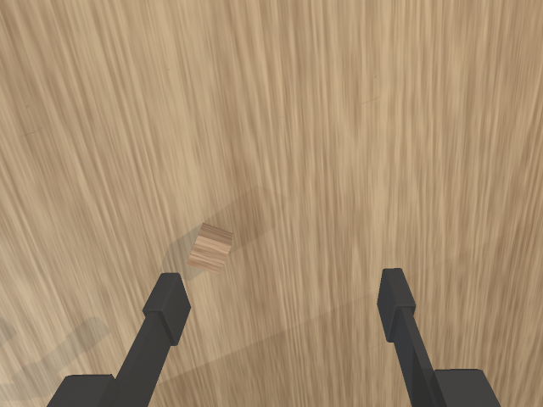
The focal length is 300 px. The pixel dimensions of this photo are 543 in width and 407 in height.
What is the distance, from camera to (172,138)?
11.00 inches

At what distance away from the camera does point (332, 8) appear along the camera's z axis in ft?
0.838

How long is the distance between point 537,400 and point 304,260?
1.503 feet

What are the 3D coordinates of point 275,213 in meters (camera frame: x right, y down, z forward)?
(0.005, 0.010, 0.308)

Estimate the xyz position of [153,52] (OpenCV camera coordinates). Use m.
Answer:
(-0.095, -0.123, 0.258)

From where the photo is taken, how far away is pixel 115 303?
0.325 m

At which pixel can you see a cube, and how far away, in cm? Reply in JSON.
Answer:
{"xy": [210, 248], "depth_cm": 28.1}

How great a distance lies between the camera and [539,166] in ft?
1.029

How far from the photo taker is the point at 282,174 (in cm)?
29.6

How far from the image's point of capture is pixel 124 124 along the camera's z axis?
27.3cm

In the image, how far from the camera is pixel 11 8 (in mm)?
244

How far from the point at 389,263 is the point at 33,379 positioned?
40.3 centimetres

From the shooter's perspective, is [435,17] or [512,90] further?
[512,90]

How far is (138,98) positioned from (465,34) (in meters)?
0.300

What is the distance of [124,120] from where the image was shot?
0.272 m

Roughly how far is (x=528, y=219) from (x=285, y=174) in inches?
11.64
